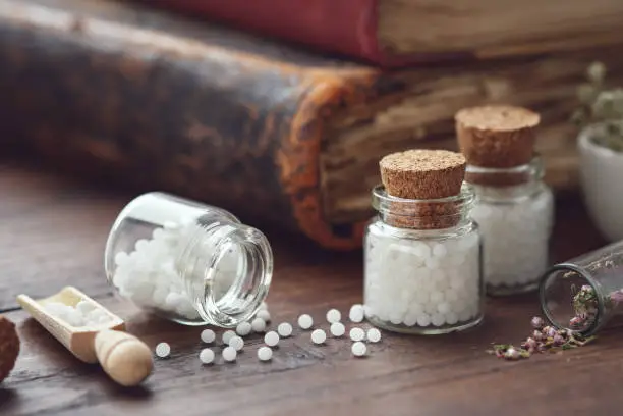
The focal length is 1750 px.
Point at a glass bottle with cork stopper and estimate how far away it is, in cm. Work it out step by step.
Location: (508, 195)
Edges: (494, 105), (522, 291)
Size in pixels = sqrt((522 - 494)^2 + (291 - 105)^2) = 188 px
Physical size: about 5.1 cm
Depth = focal length * physical size / size in pixels = 1750 * 5.1 / 188 = 47.5 cm
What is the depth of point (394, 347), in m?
0.441
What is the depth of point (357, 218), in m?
0.505
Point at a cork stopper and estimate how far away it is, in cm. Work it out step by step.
Location: (497, 135)
Edges: (456, 134), (535, 137)
Size in pixels = sqrt((535 - 456)^2 + (137 - 134)^2) = 79 px
Physical size: about 2.1 cm
Depth = focal length * physical size / size in pixels = 1750 * 2.1 / 79 = 46.5 cm
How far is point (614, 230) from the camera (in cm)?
50.2
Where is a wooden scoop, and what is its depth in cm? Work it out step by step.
Location: (95, 338)
Edges: (19, 295), (150, 372)
Size in pixels = sqrt((150 - 19)^2 + (372 - 295)^2) = 152 px
Physical size: about 3.6 cm
Depth = focal length * physical size / size in pixels = 1750 * 3.6 / 152 = 41.4 cm
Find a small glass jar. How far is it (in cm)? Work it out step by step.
Location: (188, 260)
Edges: (109, 236), (268, 289)
Size in pixels = sqrt((268 - 109)^2 + (289 - 236)^2) = 168 px
Physical size: about 4.4 cm
Depth = focal length * physical size / size in pixels = 1750 * 4.4 / 168 = 45.8 cm
